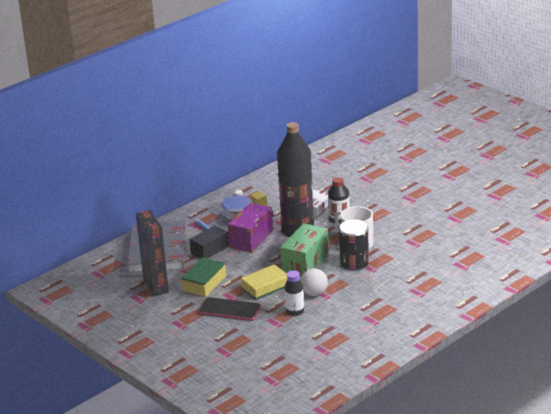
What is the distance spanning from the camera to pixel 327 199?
3918 mm

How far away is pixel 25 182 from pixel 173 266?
0.46m

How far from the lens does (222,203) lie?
12.796ft

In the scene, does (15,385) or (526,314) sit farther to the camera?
(526,314)

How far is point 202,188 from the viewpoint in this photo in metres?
4.25

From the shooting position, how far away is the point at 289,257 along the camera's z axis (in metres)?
3.62

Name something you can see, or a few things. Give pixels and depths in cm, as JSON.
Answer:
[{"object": "bottle", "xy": [294, 181], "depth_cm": 370.7}, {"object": "box", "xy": [151, 253], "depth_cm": 352.5}]

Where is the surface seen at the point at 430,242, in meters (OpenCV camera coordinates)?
(0.403, 0.093, 3.738)

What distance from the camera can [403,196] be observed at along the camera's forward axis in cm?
395.4

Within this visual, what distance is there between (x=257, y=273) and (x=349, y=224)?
26.2cm

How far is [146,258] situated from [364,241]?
1.786 feet

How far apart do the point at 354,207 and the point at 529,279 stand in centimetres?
49.3

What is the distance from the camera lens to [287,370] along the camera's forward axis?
329.3 cm

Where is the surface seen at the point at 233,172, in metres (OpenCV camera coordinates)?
(-0.125, -0.105, 4.321)

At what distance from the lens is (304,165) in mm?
3692

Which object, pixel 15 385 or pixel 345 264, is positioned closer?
pixel 345 264

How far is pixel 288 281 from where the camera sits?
3446 millimetres

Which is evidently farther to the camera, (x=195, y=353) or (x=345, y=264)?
(x=345, y=264)
